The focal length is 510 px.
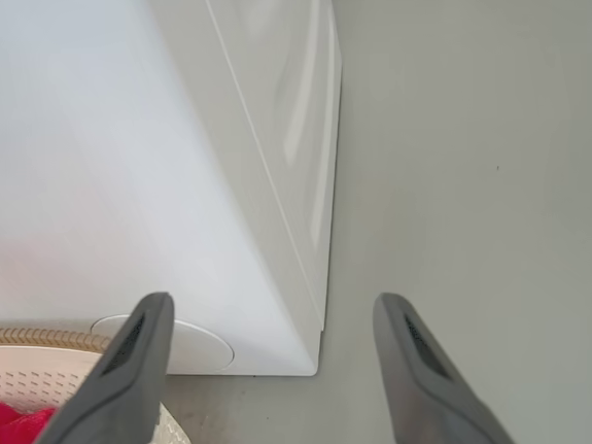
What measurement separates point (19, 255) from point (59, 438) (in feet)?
0.84

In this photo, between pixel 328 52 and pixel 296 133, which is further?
pixel 328 52

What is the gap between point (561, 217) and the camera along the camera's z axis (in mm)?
479

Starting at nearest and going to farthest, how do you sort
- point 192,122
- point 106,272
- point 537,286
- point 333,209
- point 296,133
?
point 192,122, point 106,272, point 296,133, point 537,286, point 333,209

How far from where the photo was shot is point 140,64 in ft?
0.57

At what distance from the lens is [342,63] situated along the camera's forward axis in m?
0.69

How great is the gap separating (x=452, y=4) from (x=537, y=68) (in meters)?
0.18

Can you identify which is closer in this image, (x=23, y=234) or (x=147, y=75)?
(x=147, y=75)

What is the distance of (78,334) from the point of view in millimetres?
339

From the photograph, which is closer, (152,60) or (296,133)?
(152,60)

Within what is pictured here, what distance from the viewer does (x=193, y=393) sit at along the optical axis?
1.454 ft

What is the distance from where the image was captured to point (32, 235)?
27.0cm

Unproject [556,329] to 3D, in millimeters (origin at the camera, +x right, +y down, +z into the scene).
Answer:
(206, 86, 415)

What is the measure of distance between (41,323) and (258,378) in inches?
7.29

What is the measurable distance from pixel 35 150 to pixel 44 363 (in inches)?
8.31

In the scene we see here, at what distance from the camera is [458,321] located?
435mm

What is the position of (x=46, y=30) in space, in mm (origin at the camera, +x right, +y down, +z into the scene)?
(-84, -65, 165)

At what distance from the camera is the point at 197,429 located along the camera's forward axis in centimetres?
42.2

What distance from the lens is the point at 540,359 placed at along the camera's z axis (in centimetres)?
40.2

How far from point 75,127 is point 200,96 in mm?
53

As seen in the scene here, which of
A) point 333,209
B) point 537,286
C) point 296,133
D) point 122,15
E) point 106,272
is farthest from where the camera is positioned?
point 333,209

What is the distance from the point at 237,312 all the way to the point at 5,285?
0.511 feet

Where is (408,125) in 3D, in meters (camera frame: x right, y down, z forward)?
(0.128, -0.109, 0.596)
